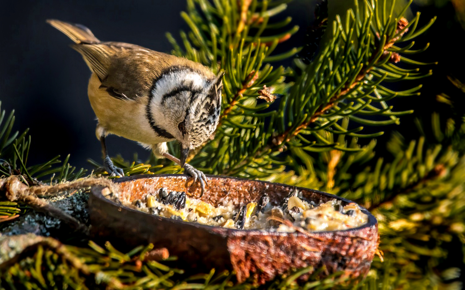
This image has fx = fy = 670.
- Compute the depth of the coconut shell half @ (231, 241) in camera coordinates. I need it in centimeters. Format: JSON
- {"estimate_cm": 25.0}
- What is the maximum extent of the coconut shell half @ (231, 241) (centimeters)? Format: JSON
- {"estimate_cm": 11.0}
